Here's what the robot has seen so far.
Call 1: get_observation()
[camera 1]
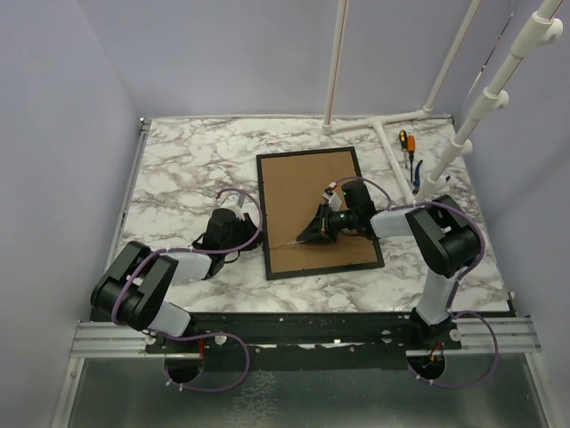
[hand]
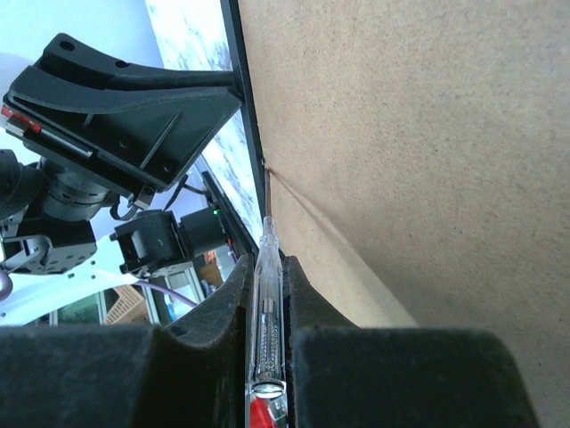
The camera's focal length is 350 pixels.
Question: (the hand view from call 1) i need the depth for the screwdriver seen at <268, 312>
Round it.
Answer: I'd say 11 cm.

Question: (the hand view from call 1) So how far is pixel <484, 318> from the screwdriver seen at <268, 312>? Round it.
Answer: That's roughly 6 cm.

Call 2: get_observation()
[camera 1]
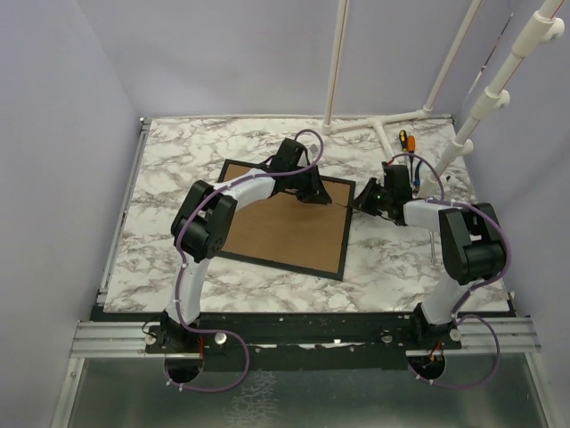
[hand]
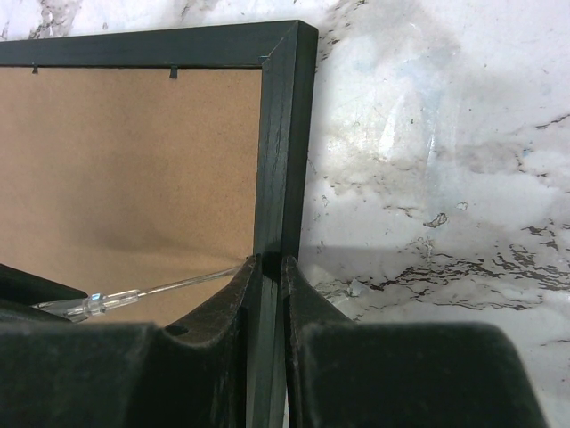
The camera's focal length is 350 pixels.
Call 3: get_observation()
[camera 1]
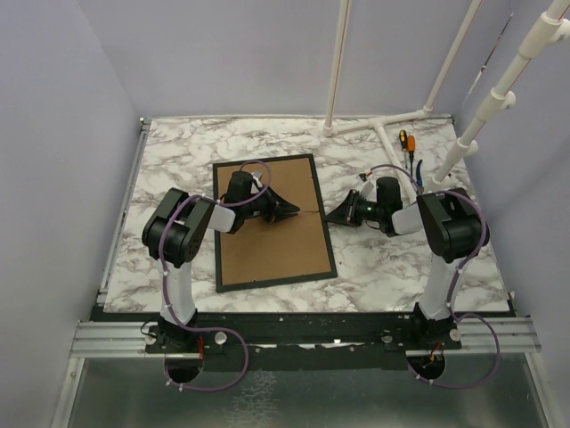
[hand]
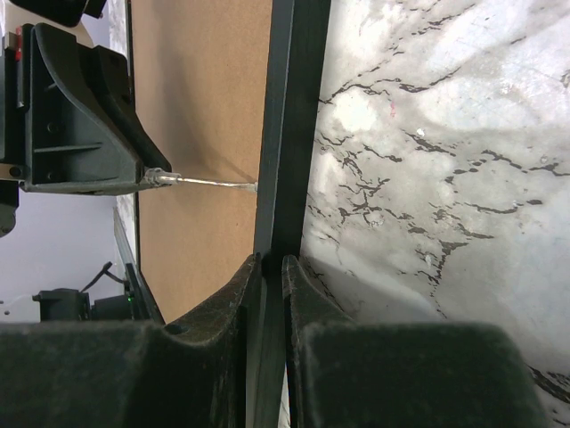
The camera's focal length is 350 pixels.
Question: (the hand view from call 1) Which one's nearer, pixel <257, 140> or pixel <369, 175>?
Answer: It looks like pixel <369, 175> is nearer.

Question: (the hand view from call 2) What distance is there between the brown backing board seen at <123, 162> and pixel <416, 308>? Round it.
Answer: Roughly 17 cm in a straight line.

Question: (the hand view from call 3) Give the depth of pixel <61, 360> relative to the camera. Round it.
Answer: Estimated at 3 cm.

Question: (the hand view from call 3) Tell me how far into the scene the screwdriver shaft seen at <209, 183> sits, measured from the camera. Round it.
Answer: Around 20 cm.

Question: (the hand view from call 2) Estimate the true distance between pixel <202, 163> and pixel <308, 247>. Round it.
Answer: Just about 6 cm.

